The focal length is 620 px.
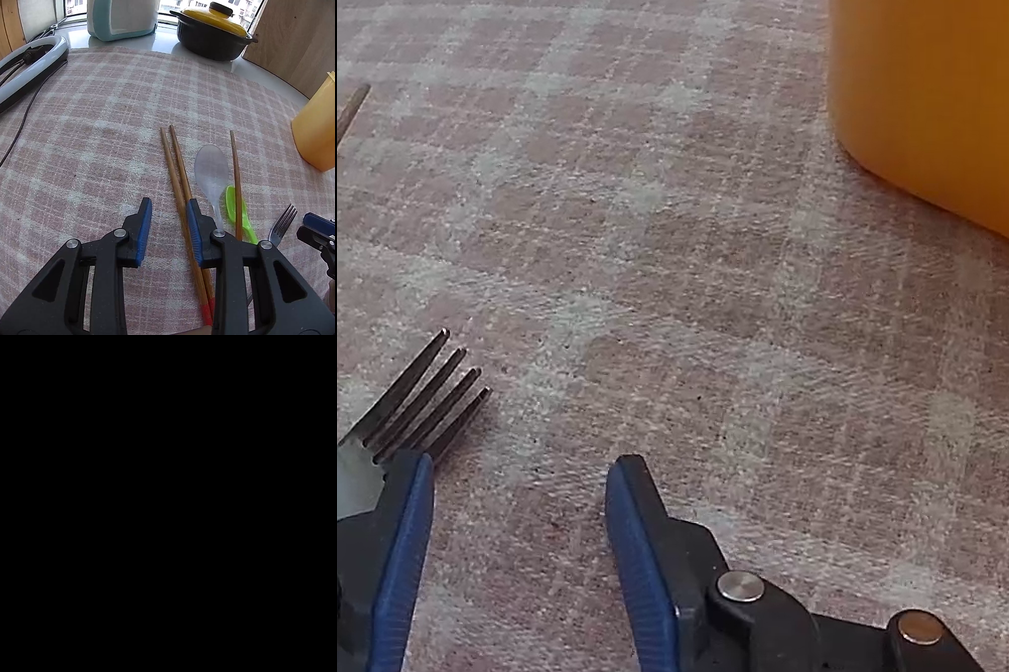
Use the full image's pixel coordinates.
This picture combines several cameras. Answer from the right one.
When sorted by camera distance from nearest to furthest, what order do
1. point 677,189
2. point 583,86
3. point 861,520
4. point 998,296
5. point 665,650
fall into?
point 665,650 → point 861,520 → point 998,296 → point 677,189 → point 583,86

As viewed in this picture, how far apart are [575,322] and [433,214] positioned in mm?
61

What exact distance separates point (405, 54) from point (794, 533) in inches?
8.48

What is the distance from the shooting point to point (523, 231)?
16.6 centimetres

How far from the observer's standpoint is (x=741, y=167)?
17.0 centimetres

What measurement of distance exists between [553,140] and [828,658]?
0.520ft

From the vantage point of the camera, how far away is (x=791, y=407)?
0.459 feet

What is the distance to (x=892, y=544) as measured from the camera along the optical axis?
0.410 ft

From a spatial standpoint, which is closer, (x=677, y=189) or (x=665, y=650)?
(x=665, y=650)

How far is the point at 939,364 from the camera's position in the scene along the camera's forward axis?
14.1 cm

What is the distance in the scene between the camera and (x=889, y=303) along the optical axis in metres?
0.149

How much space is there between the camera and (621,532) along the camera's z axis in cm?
10.4

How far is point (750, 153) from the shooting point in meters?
0.172

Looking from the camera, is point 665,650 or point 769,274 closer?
point 665,650

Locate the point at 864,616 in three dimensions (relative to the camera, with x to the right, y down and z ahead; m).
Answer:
(0.044, 0.058, 0.119)

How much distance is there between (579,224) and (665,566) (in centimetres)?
10.5

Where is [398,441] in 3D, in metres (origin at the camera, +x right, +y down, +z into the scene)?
(-0.066, 0.027, 0.138)
